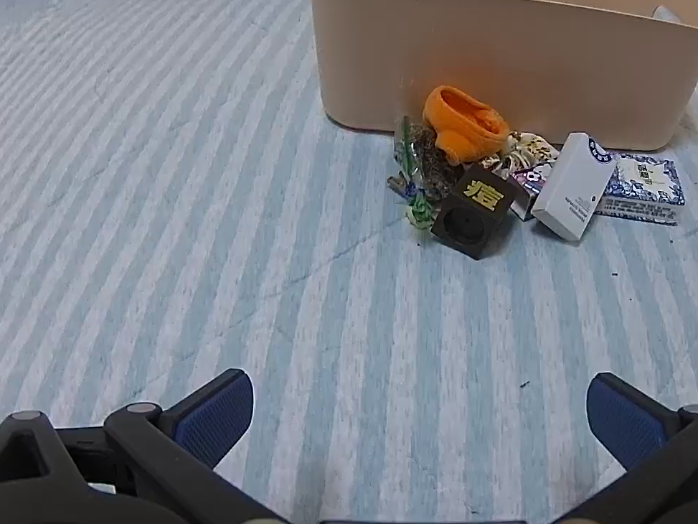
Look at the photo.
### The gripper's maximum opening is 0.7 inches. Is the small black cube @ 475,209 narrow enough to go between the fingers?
No

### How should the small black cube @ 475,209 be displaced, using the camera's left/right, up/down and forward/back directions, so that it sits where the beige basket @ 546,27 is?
Right by 1.9 inches, up by 4.4 inches and forward by 0.6 inches

